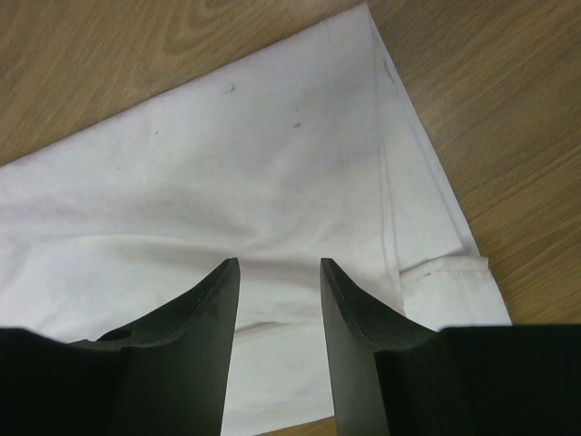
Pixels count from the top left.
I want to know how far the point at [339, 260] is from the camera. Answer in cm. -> It's about 21.0 cm away.
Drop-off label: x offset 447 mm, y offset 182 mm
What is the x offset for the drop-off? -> The x offset for the drop-off is 447 mm.
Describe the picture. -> A white, partly folded piece of fabric lies on a brown wood-grain surface, with two dark gripper fingers in the foreground.
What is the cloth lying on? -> The cloth is lying on a brown wood-grain surface.
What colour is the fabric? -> The fabric is white.
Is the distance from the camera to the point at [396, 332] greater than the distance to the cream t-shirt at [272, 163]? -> no
